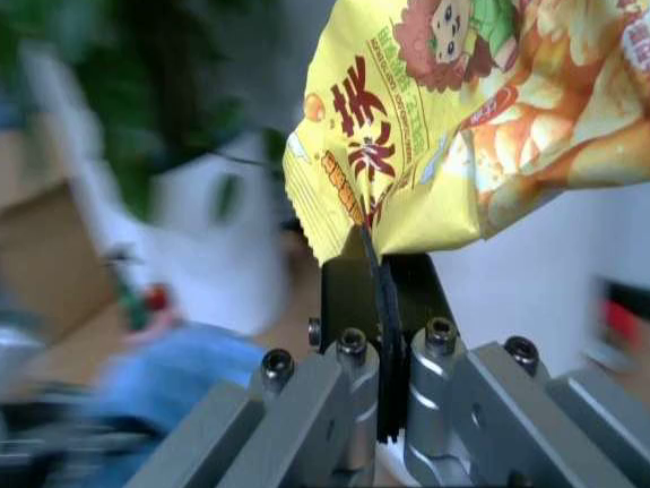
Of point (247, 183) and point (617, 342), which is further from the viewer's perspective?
point (247, 183)

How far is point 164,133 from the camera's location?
777 mm

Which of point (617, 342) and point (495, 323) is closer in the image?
point (495, 323)

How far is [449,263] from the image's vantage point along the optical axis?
40.3cm

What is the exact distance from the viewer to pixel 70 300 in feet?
4.492

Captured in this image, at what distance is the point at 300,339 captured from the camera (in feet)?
3.388

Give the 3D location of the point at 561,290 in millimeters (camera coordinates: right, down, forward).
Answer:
(263, 38, 399)

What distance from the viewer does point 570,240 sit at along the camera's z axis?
377mm

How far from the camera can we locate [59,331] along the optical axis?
1362 mm

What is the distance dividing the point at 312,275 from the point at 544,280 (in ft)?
2.942

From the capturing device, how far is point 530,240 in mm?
374

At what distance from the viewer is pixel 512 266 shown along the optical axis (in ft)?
1.268

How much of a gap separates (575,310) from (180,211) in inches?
32.98

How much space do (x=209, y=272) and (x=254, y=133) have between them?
31.1 centimetres

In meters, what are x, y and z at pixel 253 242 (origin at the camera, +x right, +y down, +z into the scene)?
(-0.193, -0.003, 1.009)

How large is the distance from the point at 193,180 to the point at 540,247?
760 millimetres

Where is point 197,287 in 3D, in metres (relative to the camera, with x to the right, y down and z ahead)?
(-0.363, 0.092, 1.052)

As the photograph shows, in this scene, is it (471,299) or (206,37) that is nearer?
(471,299)

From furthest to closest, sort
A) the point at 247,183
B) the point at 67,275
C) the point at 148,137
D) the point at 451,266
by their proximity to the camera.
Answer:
1. the point at 67,275
2. the point at 247,183
3. the point at 148,137
4. the point at 451,266

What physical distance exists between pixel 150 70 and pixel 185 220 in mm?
306

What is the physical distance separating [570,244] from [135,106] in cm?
70.6

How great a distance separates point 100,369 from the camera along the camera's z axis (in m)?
1.196

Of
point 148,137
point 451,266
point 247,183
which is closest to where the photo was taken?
point 451,266
